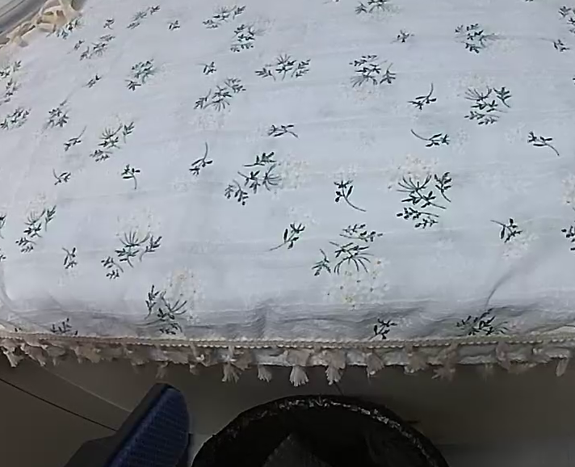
Input: State how much farther from the camera the surface at (123, 106) is than the floral cloth at (332, 147).
A. 90 mm B. 57 mm C. 36 mm
Output: A. 90 mm
Input: State how much farther from the camera the surface at (371, 86) is than the surface at (408, 355).
A. 25 mm B. 56 mm
Output: B. 56 mm
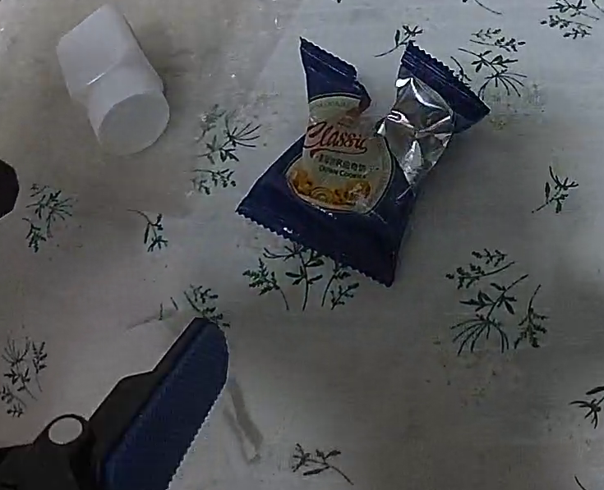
Input: State how much farther from the camera the surface at (320, 270) is than the surface at (163, 473).
A. 115 mm B. 216 mm
Output: A. 115 mm
